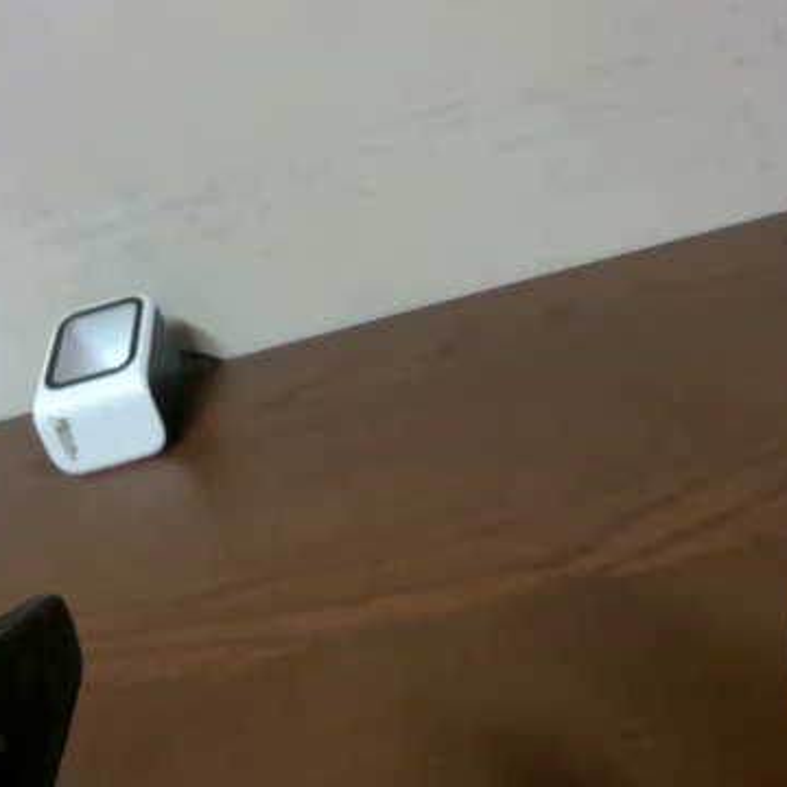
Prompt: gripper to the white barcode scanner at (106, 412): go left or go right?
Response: left

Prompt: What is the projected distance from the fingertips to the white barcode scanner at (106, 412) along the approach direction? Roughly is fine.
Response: 35 centimeters

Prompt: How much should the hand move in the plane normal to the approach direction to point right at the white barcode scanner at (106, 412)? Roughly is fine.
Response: left by 21 centimeters; down by 14 centimeters

